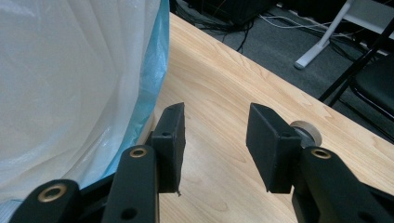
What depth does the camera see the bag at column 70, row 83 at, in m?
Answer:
0.09 m
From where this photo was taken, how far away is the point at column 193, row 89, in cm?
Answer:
33 cm
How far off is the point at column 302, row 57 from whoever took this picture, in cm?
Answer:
141 cm
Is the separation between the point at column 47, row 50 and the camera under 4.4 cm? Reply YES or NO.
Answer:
NO
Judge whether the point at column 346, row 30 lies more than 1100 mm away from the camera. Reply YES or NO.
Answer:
YES
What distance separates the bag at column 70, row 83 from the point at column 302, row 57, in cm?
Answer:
159 cm
